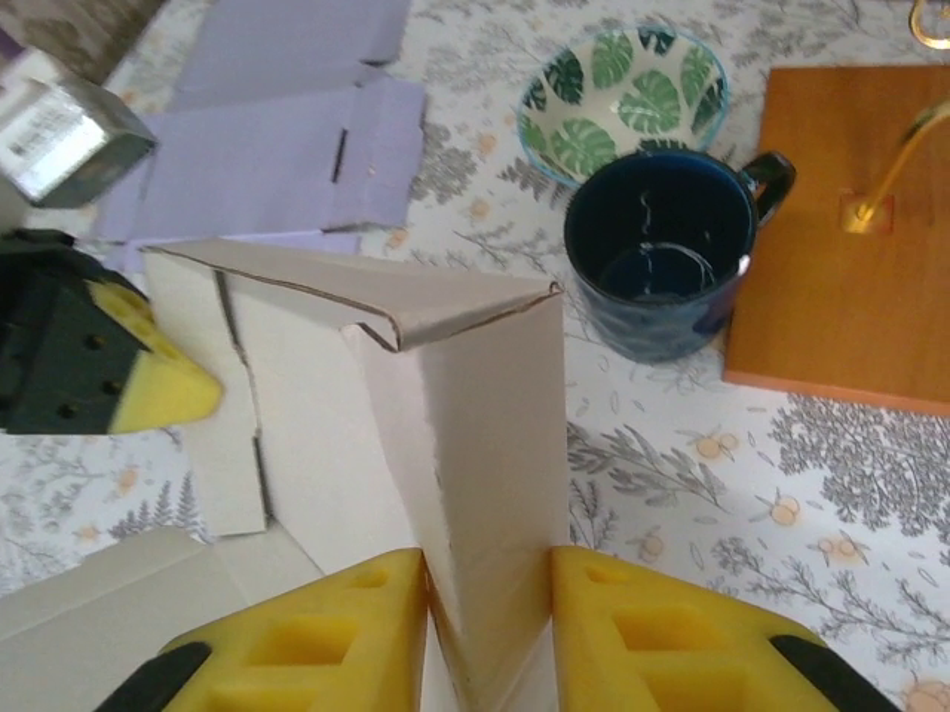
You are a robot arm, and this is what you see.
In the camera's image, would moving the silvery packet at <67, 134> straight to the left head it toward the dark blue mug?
no
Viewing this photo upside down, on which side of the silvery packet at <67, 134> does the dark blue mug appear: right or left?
left
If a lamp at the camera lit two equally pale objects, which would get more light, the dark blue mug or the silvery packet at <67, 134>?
the silvery packet
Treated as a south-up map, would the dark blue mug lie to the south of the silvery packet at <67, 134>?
no
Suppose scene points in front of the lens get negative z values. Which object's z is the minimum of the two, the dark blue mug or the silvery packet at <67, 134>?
the dark blue mug
